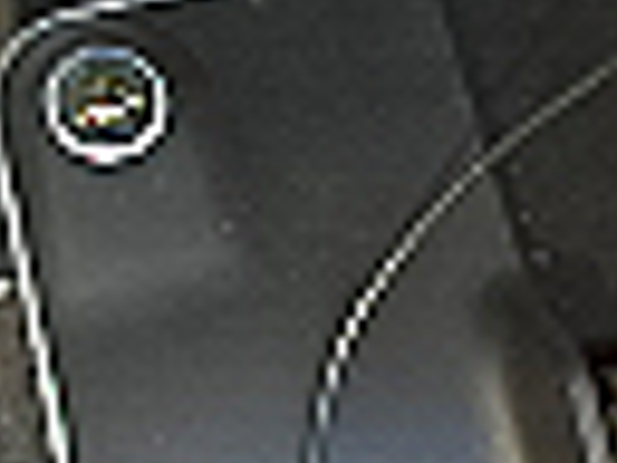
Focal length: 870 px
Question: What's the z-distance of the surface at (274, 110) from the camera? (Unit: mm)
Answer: 444 mm

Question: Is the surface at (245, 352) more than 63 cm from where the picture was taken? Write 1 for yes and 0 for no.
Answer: 0

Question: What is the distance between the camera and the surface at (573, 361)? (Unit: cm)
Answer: 38.0 cm

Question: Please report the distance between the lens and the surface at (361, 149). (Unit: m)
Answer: 0.441 m

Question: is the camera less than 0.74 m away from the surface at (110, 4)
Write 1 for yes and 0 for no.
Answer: 1

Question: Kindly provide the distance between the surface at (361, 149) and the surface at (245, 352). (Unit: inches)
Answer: 4.6 in

